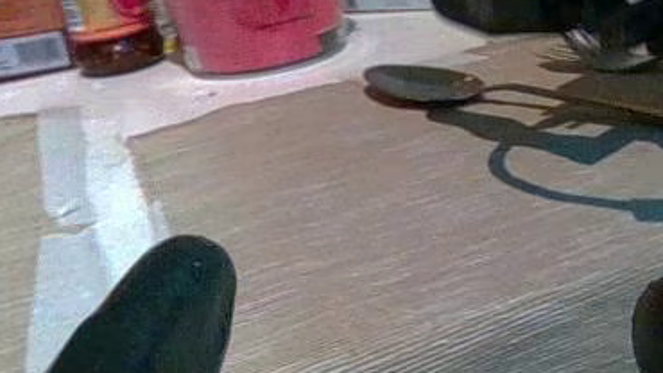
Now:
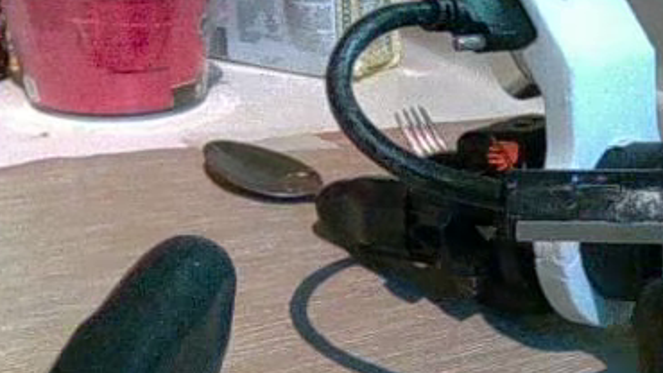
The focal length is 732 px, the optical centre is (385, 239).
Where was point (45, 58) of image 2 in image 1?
[202, 24]
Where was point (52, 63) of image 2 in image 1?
[209, 28]
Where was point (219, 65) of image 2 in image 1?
[350, 16]
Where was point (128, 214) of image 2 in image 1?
[309, 137]
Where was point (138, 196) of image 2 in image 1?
[314, 122]
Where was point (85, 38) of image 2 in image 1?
out of view
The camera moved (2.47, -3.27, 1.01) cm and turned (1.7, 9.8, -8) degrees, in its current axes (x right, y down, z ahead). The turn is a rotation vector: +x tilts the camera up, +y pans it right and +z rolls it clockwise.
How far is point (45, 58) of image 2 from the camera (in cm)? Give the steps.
Match in image 1: (202, 24)
Lens distortion: small
Without the rotation = (202, 24) rotated by (-1.7, -9.8, 8) degrees = (97, 3)
Shift in y = 3 - 58 = -55 px
Pixels from centre = 3 - 239 = -236 px
Depth = (focal length * move down - pixels from centre * move ahead) / shift = (732 * (-3.27) - (-236) * 1.01) / (-55) = (-2393.64 - (-238.36)) / (-55) = -2155.28 / (-55) = 39.2 cm
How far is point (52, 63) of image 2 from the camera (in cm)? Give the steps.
Match in image 1: (209, 28)
Lens distortion: small
Without the rotation = (209, 28) rotated by (-1.7, -9.8, 8) degrees = (104, 8)
Shift in y = 8 - 63 = -55 px
Pixels from centre = 8 - 239 = -231 px
Depth = (focal length * move down - pixels from centre * move ahead) / shift = (732 * (-3.27) - (-231) * 1.01) / (-55) = (-2393.64 - (-233.31)) / (-55) = -2160.33 / (-55) = 39.3 cm
